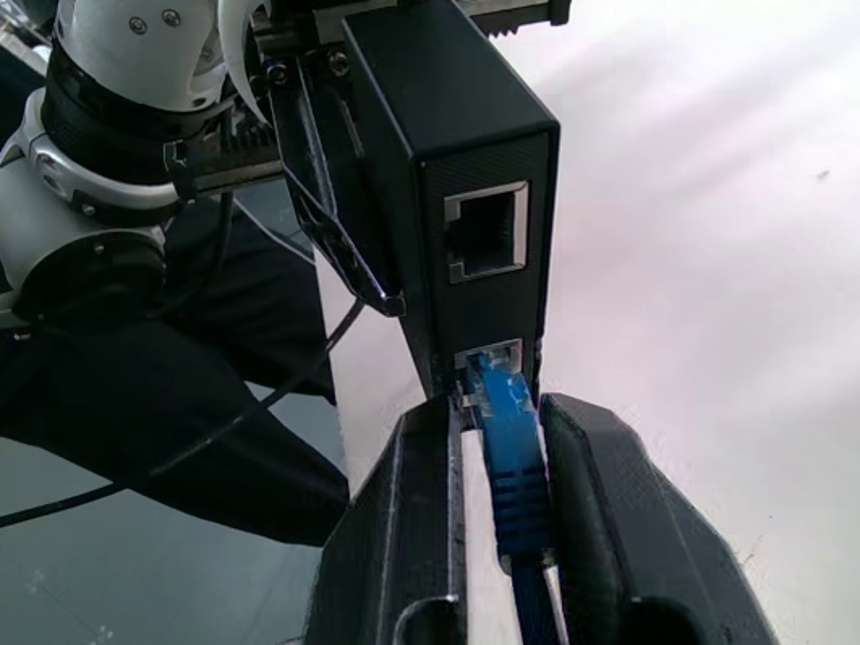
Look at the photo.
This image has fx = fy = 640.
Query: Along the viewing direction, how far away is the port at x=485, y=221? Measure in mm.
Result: 90 mm.
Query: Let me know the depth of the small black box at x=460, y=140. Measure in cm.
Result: 8.2 cm.
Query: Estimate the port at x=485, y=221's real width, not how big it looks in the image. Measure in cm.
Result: 1.2 cm.
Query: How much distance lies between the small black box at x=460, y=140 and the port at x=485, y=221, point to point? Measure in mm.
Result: 12 mm.
